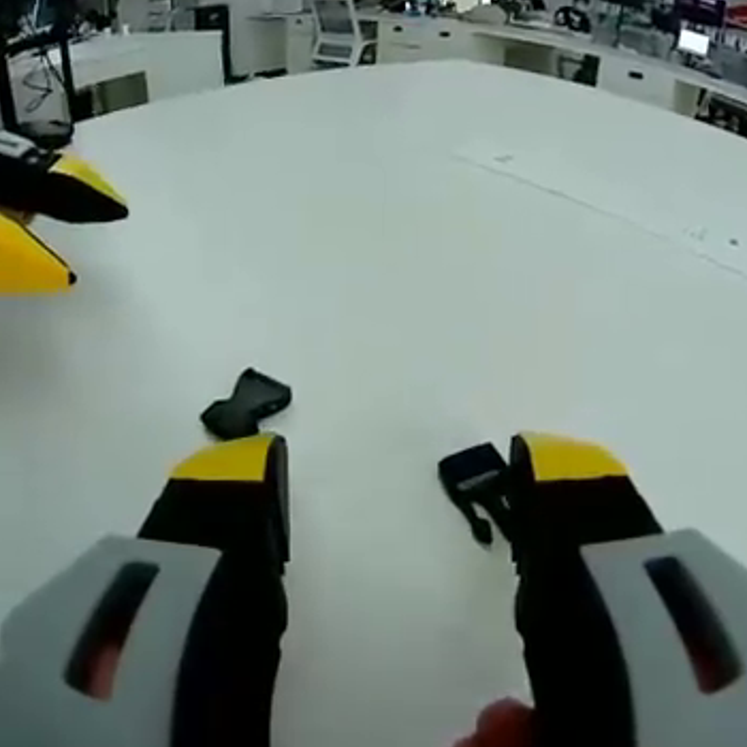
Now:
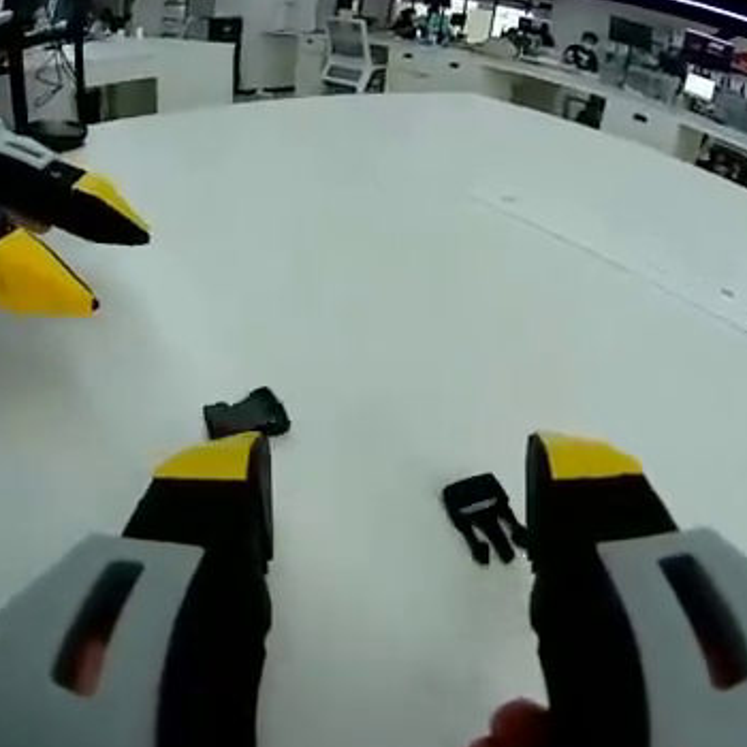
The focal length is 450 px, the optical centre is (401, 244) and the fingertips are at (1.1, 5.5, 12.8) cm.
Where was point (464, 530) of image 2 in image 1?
[462, 506]
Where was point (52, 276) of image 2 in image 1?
[27, 253]
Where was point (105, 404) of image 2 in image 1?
[100, 391]
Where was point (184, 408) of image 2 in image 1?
[177, 388]
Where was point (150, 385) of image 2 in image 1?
[142, 367]
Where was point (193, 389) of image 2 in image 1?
[186, 370]
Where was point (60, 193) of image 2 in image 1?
[38, 177]
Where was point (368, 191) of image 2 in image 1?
[357, 160]
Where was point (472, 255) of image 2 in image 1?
[465, 216]
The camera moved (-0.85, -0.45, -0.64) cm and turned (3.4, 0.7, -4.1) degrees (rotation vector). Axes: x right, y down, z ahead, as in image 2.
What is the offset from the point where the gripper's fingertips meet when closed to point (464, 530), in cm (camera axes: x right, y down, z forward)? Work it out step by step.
In image 1: (462, 506)
Lens distortion: too large to triangulate
Depth ≈ 12.2 cm
Right of the camera ≈ 2.0 cm
Down from the camera ≈ 9.2 cm
Offset = (right, down, depth) − fingertips = (2.0, 9.2, 12.2) − (1.1, 5.5, 12.8) = (0.9, 3.7, -0.6) cm
Would the fingertips close on that exact spot? no
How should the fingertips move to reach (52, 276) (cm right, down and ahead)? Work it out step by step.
In image 1: (27, 253)
Lens distortion: too large to triangulate
Depth ≈ 13.6 cm
Right of the camera ≈ -13.6 cm
Down from the camera ≈ 1.3 cm
Offset = (right, down, depth) − fingertips = (-13.6, 1.3, 13.6) − (1.1, 5.5, 12.8) = (-14.7, -4.2, 0.8) cm
Would the fingertips close on that exact spot? no
